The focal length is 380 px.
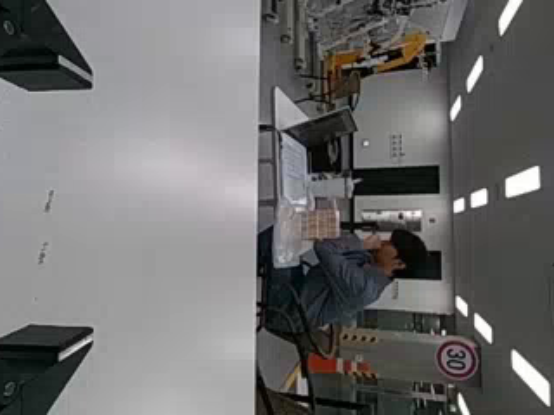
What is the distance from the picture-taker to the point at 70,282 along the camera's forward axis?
280 mm

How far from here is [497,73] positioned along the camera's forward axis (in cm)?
573.4

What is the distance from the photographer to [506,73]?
17.719ft

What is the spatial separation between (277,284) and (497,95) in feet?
18.049

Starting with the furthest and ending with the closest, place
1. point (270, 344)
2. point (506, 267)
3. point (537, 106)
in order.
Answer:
point (506, 267), point (537, 106), point (270, 344)

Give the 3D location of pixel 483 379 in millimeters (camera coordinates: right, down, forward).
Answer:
(3610, 3017, 6651)

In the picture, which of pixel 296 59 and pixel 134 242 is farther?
pixel 296 59

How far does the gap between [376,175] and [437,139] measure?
142.1 cm

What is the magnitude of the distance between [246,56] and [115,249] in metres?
0.472

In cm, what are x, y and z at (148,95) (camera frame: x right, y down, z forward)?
(-13.4, -11.6, 38.5)

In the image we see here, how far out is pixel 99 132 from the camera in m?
0.313

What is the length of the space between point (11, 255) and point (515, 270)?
5979 mm

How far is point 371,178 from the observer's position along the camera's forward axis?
8.150 m

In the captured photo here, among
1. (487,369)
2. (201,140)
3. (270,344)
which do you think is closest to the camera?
(201,140)

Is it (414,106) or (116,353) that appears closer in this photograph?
(116,353)

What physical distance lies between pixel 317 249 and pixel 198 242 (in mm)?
1312

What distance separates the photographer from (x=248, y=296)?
66.2cm

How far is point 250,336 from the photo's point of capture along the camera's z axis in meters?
0.664

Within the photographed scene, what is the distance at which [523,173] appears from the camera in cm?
479.7

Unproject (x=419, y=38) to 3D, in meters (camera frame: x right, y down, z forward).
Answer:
(2.204, -2.618, 5.845)

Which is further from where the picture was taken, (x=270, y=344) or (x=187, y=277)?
(x=270, y=344)

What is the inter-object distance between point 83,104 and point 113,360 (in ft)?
0.728

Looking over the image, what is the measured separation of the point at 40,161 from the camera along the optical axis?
10.00 inches
